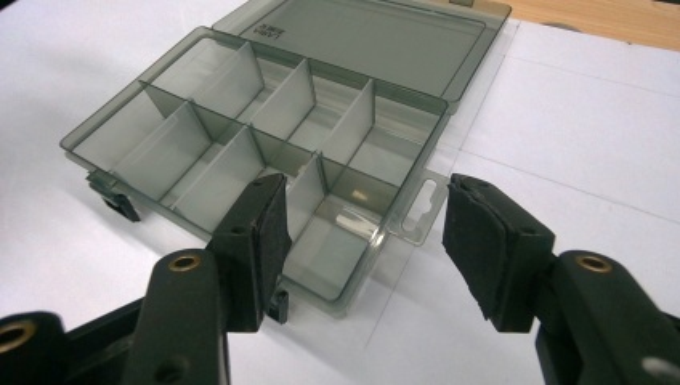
What is the depth value of the surface at (130,254), in cm?
roughly 21.1 cm
the depth at the surface at (433,87), in cm?
roughly 26.0 cm
Which is farther away in this picture, the surface at (188,353) or the surface at (210,93)?
the surface at (210,93)
From the camera, how far is the surface at (631,255), in cm?
roughly 18.2 cm
please estimate depth for the surface at (412,238)
Use cm.
roughly 16.1 cm
How far would I have to move to get from the surface at (188,353) to the surface at (130,254) in a straight line, in cm?
roughly 19.1 cm
Depth reading at the surface at (417,292), in cm?
roughly 18.3 cm
